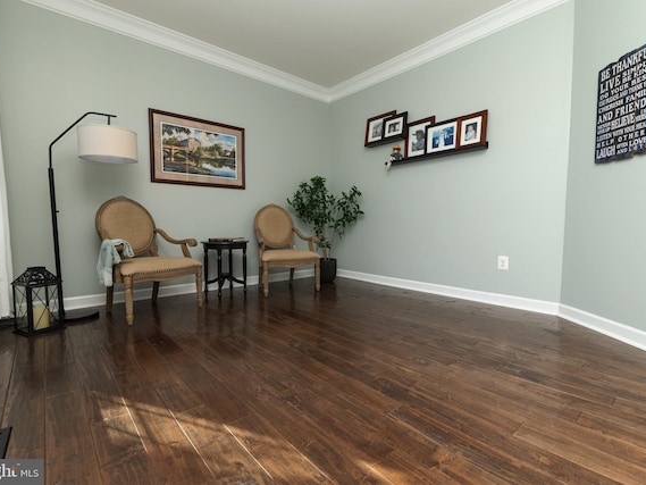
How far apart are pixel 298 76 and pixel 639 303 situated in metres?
3.94

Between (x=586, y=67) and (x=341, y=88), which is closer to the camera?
(x=586, y=67)

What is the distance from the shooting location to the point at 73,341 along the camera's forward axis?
2.01m

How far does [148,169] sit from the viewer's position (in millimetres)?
3127

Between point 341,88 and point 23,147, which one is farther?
point 341,88

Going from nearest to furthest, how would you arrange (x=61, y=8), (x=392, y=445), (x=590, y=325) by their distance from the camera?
1. (x=392, y=445)
2. (x=590, y=325)
3. (x=61, y=8)

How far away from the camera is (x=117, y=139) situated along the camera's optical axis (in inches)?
91.4

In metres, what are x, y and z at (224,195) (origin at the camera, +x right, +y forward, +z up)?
(-1.09, 3.63, 0.52)

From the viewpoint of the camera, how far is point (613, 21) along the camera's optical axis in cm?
212

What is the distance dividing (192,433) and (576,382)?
5.48ft

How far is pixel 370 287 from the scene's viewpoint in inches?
145

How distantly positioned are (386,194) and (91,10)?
127 inches

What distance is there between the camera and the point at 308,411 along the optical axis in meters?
1.26

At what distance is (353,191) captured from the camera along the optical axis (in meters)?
4.13

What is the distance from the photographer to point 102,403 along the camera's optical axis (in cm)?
131

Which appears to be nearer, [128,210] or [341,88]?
[128,210]

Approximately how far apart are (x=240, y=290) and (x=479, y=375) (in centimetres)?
258

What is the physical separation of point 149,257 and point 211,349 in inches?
54.6

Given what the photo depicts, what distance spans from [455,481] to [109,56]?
3.79 meters

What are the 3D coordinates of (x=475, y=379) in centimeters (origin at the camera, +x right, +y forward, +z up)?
(72, 152, -65)

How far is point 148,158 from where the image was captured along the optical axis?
10.3 feet

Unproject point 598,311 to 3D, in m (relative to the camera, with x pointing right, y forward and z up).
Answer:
(1.90, 2.21, -0.48)

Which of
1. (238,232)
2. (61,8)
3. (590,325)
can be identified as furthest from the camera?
(238,232)
